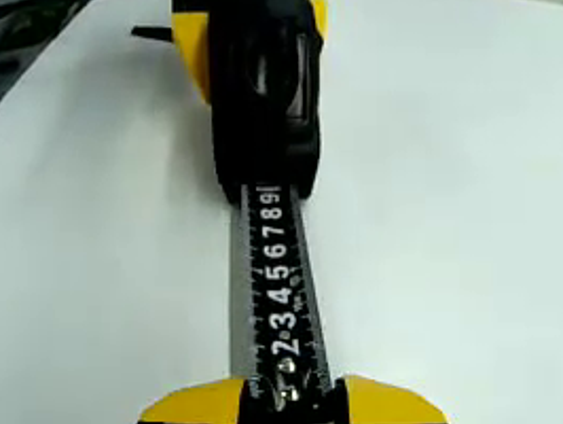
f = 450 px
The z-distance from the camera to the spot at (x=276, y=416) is 11 centimeters.
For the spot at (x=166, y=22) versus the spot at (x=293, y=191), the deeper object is the spot at (x=166, y=22).
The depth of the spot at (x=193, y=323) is 16 centimeters.
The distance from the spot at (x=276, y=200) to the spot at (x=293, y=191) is 1 centimeter.
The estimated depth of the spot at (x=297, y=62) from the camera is 18 centimeters.
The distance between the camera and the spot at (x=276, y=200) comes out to 19 centimeters.
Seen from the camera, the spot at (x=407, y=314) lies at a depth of 16 centimeters.
